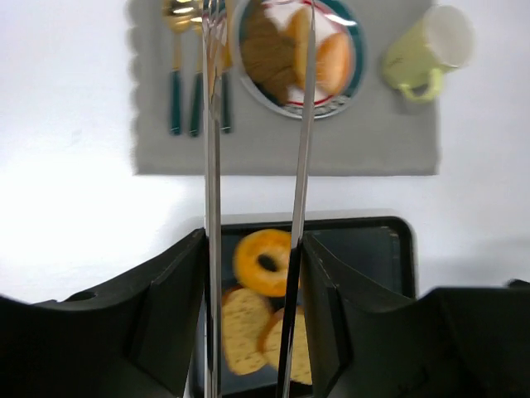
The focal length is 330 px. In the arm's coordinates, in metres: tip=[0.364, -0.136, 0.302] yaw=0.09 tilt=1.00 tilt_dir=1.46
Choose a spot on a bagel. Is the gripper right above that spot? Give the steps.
Bagel: at (262, 253)
Going straight down, the gripper lands at: (197, 232)
Gap right in the image ≈ 0.079 m
Gap up in the image ≈ -0.027 m
Image right, in the arm's axes = (cos(yaw), sin(yaw)) = (cos(0.09), sin(0.09)) = (0.996, 0.090)
Image up, in the arm's axes = (-sin(yaw), cos(yaw)) = (-0.090, 0.996)
Move = gap right × image right + gap up × image up = 0.079 × (0.996, 0.090) + (-0.027) × (-0.090, 0.996) = (0.081, -0.020) m
Goal = tip + move = (0.364, -0.136) + (0.081, -0.020) = (0.445, -0.156) m
Length of the move = √(0.081² + (-0.020)²) = 0.083 m
Lined up (within 0.02 m)? 0.083 ≥ 0.02, so no
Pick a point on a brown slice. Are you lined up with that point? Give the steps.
Brown slice: at (247, 313)
Going straight down, the gripper lands at: (197, 232)
Gap right in the image ≈ 0.063 m
Gap up in the image ≈ -0.103 m
Image right, in the arm's axes = (cos(yaw), sin(yaw)) = (cos(0.09), sin(0.09)) = (0.996, 0.090)
Image up, in the arm's axes = (-sin(yaw), cos(yaw)) = (-0.090, 0.996)
Move = gap right × image right + gap up × image up = 0.063 × (0.996, 0.090) + (-0.103) × (-0.090, 0.996) = (0.072, -0.097) m
Goal = tip + move = (0.364, -0.136) + (0.072, -0.097) = (0.436, -0.233) m
Length of the move = √(0.072² + (-0.097)²) = 0.121 m
Lined up (within 0.02 m)? 0.121 ≥ 0.02, so no
